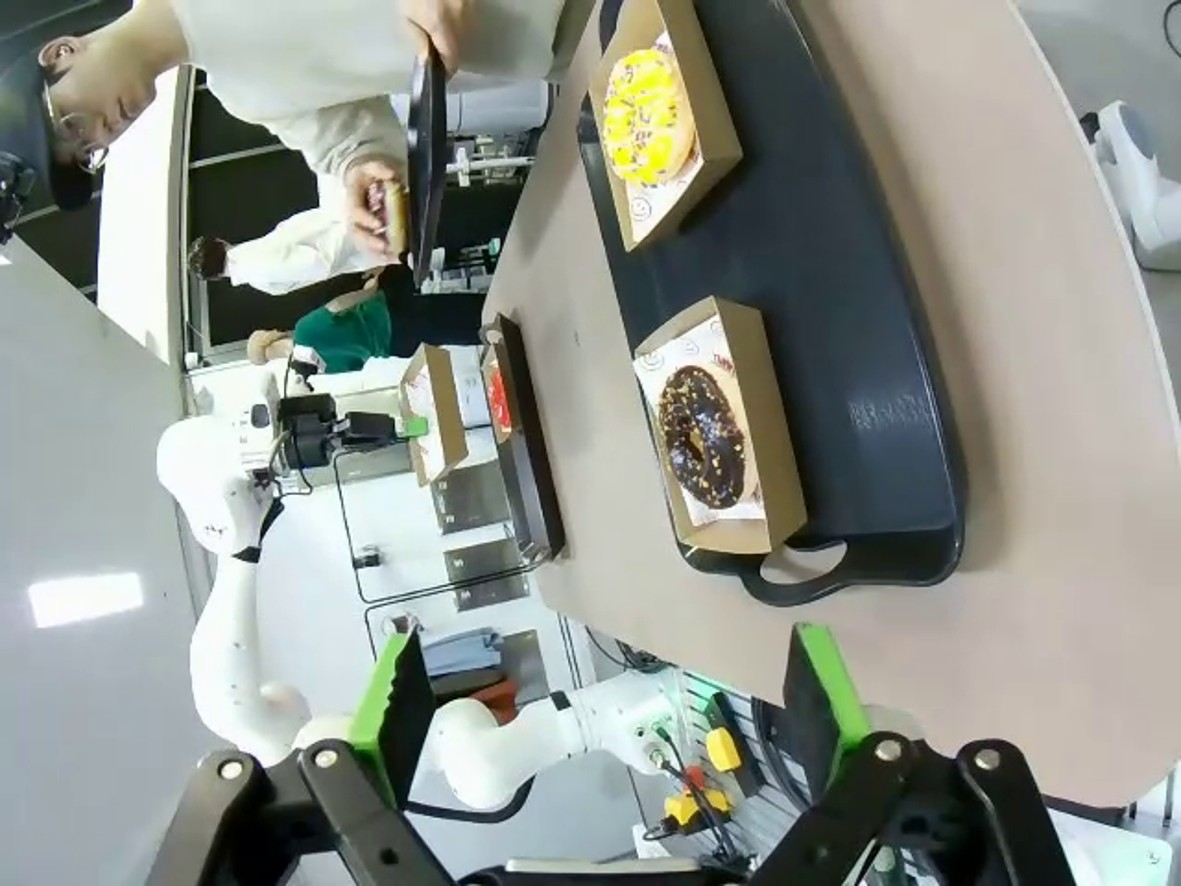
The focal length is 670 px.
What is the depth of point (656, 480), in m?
0.597
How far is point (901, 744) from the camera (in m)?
0.088
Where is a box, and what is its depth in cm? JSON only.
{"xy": [724, 155], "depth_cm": 33.7}
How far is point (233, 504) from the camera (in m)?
0.719
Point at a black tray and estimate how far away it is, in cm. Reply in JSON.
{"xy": [794, 240], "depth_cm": 33.1}
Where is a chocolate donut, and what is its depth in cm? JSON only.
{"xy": [703, 434], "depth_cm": 40.7}
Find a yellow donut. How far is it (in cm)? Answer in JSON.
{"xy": [650, 130], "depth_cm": 37.8}
